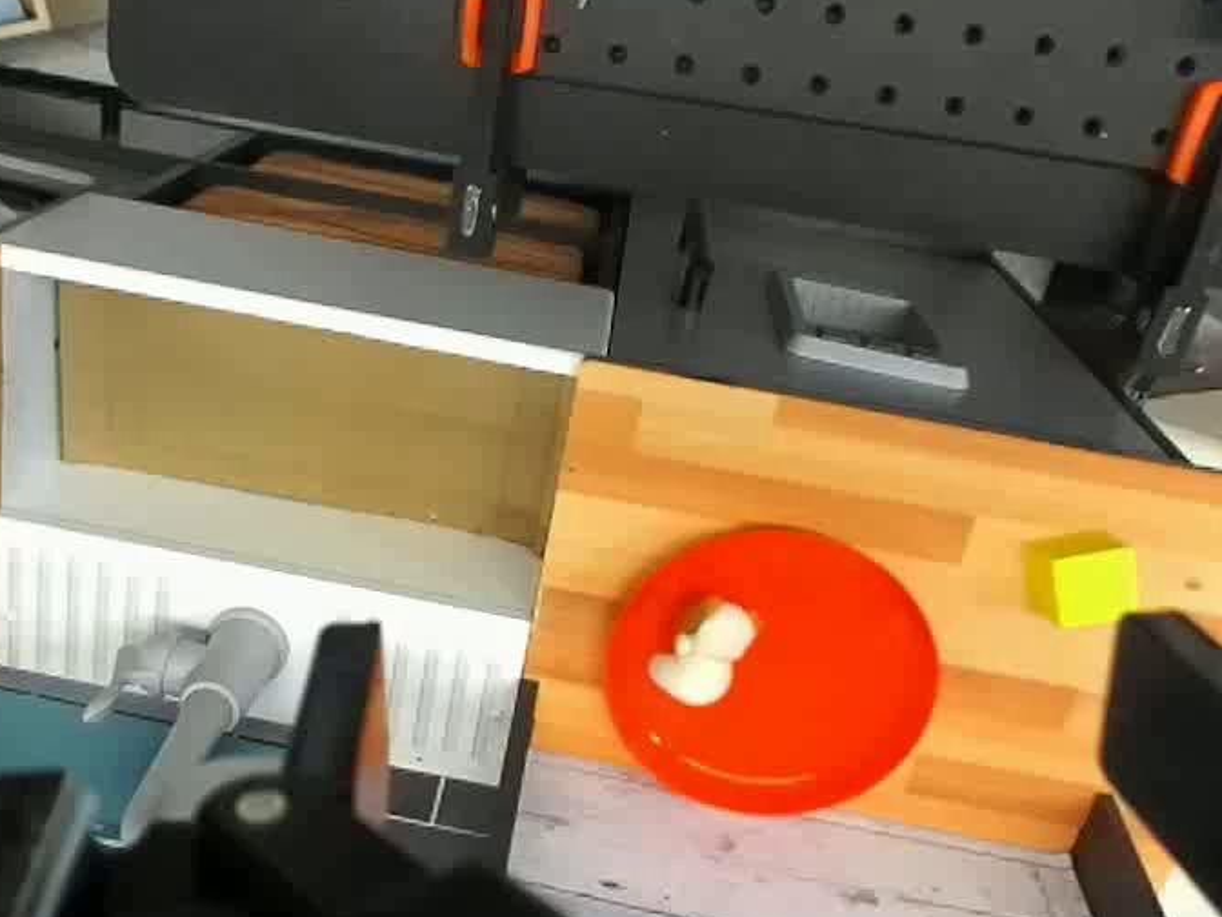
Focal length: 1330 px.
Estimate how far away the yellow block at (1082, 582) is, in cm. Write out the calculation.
True size: about 5.0 cm
Edge pixels: (1077, 533), (1087, 624)
Apparent size = sqrt((1087 - 1077)^2 + (624 - 533)^2) = 92 px
Depth = focal length * true size / apparent size = 1330 * 5.0 / 92 = 72.3 cm
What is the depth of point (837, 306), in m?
0.960
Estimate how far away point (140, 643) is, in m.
0.809
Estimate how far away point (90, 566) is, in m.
0.795
